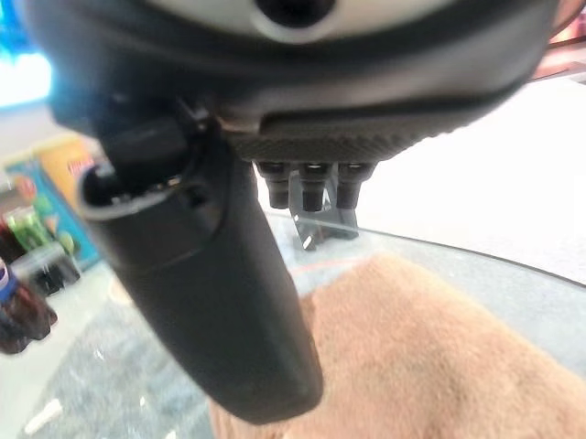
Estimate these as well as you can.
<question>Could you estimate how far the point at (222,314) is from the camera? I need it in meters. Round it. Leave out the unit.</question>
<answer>0.07</answer>
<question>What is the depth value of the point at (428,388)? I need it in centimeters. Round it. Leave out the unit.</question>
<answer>17</answer>
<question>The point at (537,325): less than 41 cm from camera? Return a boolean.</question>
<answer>true</answer>
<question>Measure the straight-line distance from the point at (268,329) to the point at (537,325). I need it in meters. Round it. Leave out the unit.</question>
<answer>0.20</answer>
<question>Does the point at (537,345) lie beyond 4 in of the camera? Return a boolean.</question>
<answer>true</answer>
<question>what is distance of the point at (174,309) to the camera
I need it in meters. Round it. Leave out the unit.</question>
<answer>0.06</answer>
